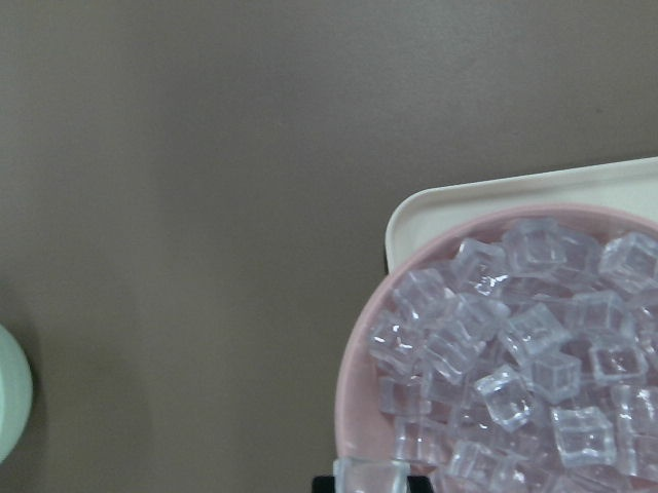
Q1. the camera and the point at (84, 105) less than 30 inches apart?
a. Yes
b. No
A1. a.

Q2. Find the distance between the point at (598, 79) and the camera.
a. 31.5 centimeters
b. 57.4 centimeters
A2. a.

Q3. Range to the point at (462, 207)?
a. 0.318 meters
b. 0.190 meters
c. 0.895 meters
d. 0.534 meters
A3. a.

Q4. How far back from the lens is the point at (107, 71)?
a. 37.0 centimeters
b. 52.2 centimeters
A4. a.

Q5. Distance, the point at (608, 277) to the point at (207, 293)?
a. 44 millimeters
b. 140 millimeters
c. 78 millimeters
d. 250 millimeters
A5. d.

